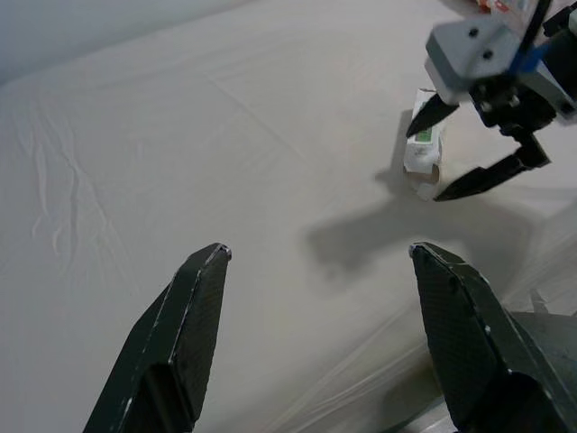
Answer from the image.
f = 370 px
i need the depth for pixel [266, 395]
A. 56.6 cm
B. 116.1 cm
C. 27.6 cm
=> C.
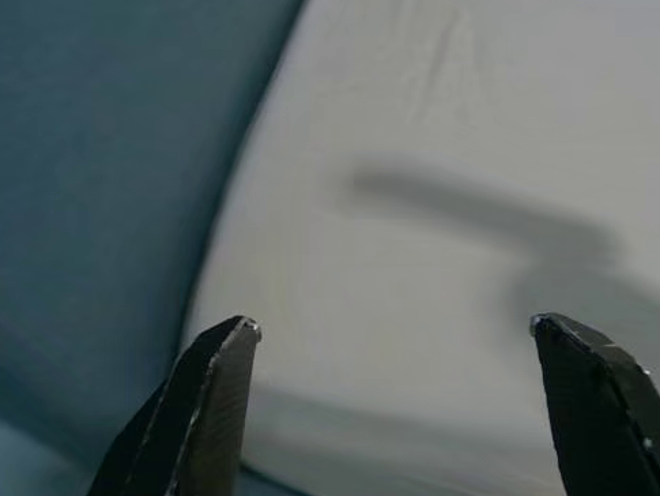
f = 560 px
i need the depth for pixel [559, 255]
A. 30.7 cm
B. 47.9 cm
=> A.
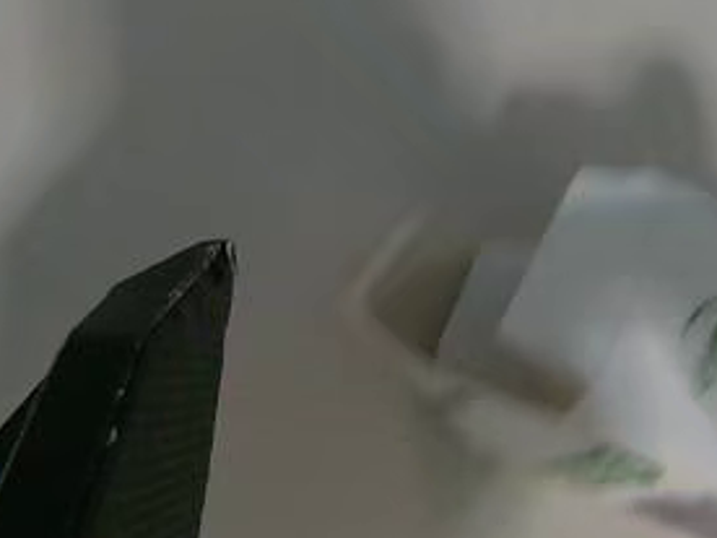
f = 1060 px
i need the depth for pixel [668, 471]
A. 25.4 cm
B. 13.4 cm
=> B.
